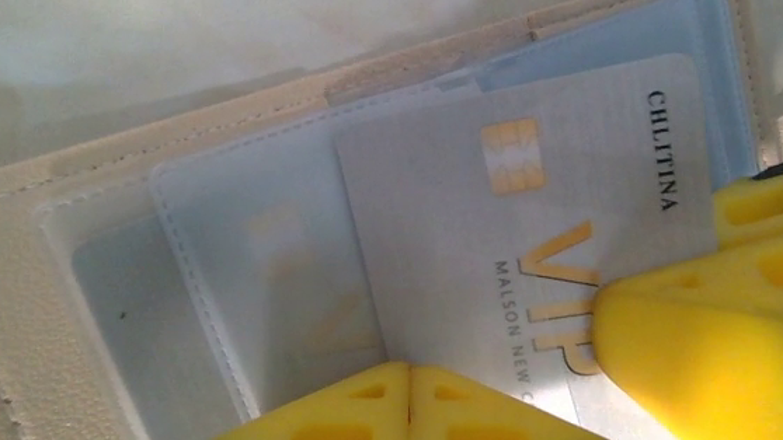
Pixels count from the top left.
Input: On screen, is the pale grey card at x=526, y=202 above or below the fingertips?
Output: Above.
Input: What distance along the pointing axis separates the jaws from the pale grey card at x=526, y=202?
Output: 0.8 centimeters.
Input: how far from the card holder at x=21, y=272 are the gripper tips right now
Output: 6.1 centimeters.
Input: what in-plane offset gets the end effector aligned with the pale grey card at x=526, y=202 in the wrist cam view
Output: Right by 1.8 centimeters, then up by 3.3 centimeters.
